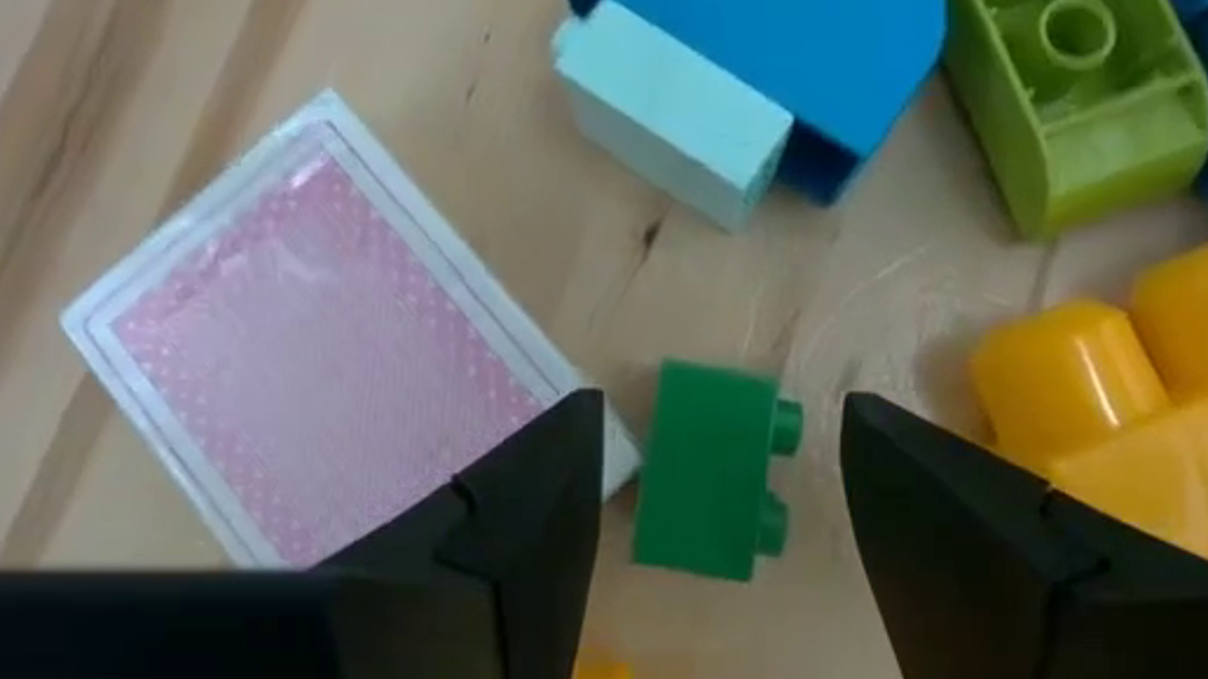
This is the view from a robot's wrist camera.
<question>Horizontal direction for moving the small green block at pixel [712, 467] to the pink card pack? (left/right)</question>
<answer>Left</answer>
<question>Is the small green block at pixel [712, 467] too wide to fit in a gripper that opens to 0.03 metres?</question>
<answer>No</answer>
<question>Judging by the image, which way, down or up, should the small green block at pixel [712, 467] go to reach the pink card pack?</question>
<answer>Up</answer>
